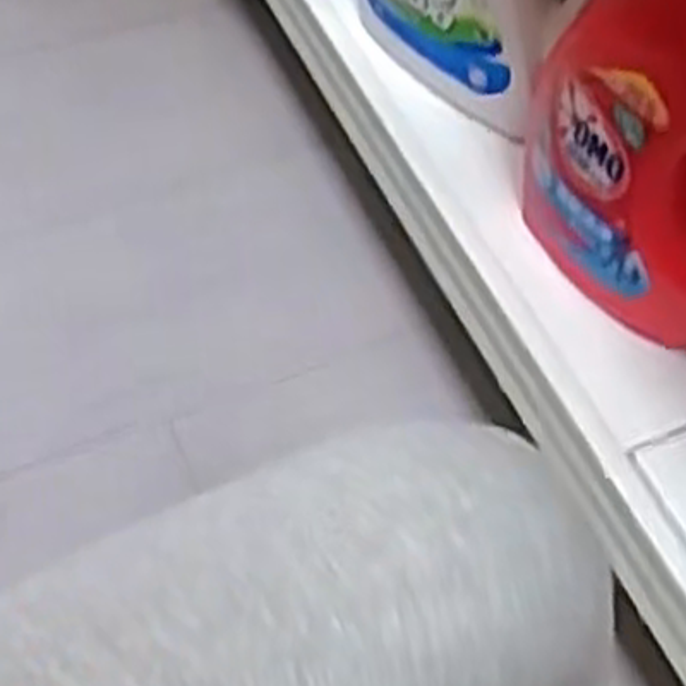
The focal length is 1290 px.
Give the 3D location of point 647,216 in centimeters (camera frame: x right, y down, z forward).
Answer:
(17.1, -7.1, 72.5)

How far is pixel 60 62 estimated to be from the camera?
1.132m

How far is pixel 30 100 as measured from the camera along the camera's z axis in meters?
1.108

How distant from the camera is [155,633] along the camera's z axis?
1.215ft

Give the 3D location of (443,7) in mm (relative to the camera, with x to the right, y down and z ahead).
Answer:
(67, -220, 829)

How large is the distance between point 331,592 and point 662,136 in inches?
15.76

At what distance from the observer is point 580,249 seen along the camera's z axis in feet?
2.625

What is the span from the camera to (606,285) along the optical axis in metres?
0.804

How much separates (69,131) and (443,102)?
36.5 centimetres

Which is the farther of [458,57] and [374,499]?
[458,57]

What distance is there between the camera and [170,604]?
0.376 metres

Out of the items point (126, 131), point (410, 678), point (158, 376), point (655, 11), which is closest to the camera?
point (410, 678)

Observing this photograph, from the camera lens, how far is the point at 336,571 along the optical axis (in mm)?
374

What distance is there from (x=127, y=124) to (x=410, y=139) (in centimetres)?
28.2

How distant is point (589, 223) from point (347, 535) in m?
0.439

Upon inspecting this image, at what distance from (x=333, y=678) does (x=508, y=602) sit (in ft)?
0.176

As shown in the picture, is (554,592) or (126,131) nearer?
(554,592)

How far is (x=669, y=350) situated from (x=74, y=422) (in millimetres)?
427

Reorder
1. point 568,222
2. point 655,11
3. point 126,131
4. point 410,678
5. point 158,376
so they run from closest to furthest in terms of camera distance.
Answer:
1. point 410,678
2. point 655,11
3. point 568,222
4. point 158,376
5. point 126,131

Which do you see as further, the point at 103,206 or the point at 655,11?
the point at 103,206

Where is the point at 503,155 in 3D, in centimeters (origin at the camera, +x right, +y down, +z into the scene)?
(11.1, -13.0, 88.7)

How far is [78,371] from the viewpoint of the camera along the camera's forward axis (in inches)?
38.40

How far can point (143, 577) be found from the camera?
1.264 ft
